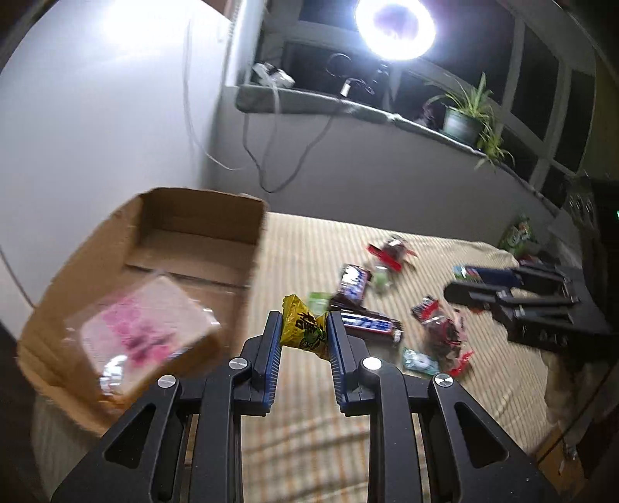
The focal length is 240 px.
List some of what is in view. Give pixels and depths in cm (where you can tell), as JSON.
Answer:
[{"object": "yellow snack packet", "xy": [302, 329], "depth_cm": 11.0}, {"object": "open cardboard box", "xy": [193, 216], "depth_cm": 27.8}, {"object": "bright lamp", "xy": [394, 27]}, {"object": "potted plant", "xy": [464, 115], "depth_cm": 55.5}, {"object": "beige striped cloth", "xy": [309, 425], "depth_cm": 14.6}]

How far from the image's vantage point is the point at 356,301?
0.764 ft

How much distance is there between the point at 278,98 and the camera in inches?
20.58

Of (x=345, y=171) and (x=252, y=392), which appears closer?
(x=252, y=392)

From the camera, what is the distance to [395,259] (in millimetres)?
305

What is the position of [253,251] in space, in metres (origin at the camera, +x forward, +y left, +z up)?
(0.288, 0.063, 0.008)

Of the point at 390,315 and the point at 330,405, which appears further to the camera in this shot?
the point at 390,315

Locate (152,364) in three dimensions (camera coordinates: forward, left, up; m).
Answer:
(0.123, 0.101, -0.071)

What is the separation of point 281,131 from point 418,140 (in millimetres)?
402

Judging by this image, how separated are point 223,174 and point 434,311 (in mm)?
653

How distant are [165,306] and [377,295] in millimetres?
227

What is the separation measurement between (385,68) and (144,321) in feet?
2.878

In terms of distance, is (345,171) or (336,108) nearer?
(336,108)

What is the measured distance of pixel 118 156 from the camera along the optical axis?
0.733 ft

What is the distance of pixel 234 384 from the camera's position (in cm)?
6.8

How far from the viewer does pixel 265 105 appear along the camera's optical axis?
52.8cm

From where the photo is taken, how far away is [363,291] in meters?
0.246

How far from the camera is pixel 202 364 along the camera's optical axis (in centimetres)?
16.3
